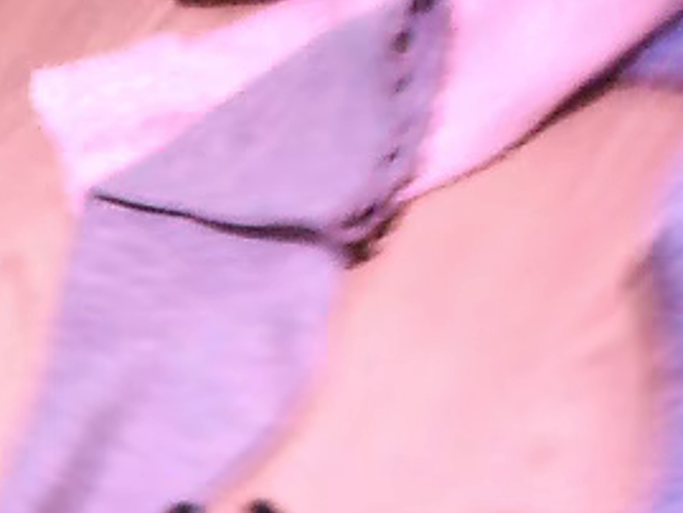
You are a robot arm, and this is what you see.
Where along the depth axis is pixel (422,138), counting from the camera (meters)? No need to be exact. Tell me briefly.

The depth of pixel (422,138) is 0.31 meters.

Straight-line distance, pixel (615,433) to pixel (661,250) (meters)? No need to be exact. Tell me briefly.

The Euclidean distance from pixel (615,433) to pixel (661,250) measures 0.05 meters.

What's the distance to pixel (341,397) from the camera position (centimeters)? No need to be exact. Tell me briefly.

Pixel (341,397) lies at roughly 29 centimeters from the camera.

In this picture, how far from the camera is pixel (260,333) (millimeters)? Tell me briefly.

The estimated depth of pixel (260,333) from the camera is 304 millimeters.

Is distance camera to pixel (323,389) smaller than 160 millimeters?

Nope.

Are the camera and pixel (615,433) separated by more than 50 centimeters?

Nope.

